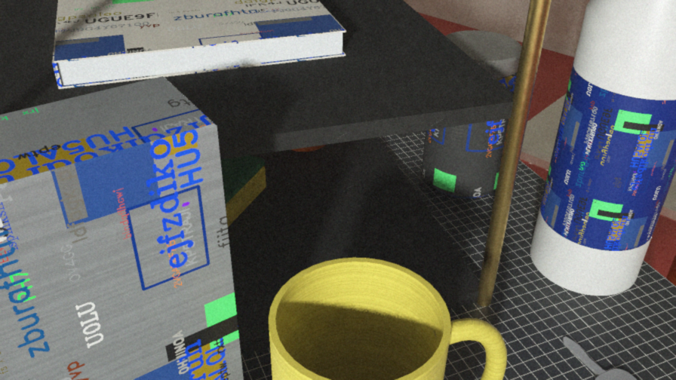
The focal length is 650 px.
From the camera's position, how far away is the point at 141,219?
0.24m

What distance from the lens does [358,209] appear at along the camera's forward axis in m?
0.51

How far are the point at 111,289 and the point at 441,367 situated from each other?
0.449 feet

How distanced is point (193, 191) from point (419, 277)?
11.3 centimetres

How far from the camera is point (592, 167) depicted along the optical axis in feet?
1.32

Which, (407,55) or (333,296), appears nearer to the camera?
(333,296)

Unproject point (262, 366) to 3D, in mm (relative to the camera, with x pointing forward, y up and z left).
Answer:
(396, -108, 46)

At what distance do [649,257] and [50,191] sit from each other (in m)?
1.86

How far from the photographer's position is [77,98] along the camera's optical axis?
0.26 metres

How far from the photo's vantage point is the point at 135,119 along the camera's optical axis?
0.25 metres

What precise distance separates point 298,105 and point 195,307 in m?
0.12

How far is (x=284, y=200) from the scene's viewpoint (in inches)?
20.60

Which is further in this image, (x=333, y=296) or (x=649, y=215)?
(x=649, y=215)

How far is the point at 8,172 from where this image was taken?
0.21m

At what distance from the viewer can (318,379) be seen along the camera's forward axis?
253mm

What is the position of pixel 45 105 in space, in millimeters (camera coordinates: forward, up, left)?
(255, 33, 114)

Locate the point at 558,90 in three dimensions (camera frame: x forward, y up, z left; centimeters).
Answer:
(267.2, 40.7, -90.5)

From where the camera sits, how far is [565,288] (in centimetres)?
45.7

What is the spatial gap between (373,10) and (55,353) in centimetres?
32.9

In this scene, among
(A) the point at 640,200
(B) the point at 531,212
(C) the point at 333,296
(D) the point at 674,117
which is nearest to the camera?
(C) the point at 333,296

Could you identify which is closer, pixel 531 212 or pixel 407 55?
pixel 407 55

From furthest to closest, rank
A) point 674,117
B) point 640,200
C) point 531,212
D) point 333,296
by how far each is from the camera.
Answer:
1. point 531,212
2. point 640,200
3. point 674,117
4. point 333,296

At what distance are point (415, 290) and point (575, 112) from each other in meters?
0.17
